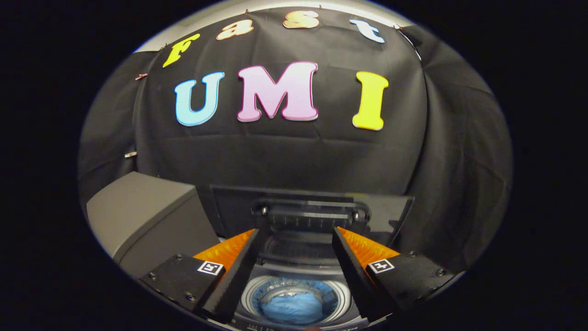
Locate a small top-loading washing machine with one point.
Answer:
(257, 280)

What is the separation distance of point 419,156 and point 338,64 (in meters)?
0.654

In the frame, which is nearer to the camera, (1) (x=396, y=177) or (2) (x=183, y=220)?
(2) (x=183, y=220)

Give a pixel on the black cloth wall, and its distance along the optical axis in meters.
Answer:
[294,156], 0.675 meters

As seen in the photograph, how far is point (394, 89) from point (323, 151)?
515 mm

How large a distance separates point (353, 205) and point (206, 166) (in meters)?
0.754

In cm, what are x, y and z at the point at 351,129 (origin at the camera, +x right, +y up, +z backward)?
(24.0, 21.4, -60.9)

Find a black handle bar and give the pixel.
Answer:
[309,215]

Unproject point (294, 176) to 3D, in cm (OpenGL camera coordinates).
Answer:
(-1.4, -2.7, -71.4)

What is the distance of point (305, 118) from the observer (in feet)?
1.980

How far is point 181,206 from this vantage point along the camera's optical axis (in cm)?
20.4

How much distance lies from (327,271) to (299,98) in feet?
2.260

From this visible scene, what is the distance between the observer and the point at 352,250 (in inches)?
3.80

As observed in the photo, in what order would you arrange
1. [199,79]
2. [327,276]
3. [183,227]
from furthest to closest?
[199,79]
[327,276]
[183,227]

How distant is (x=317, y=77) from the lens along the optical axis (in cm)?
51.5

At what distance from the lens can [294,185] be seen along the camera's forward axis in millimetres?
733

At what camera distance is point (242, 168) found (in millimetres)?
710

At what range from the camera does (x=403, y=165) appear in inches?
25.80

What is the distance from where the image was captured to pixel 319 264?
0.904ft

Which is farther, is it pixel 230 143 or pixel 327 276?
pixel 230 143

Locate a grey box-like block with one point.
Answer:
[147,220]
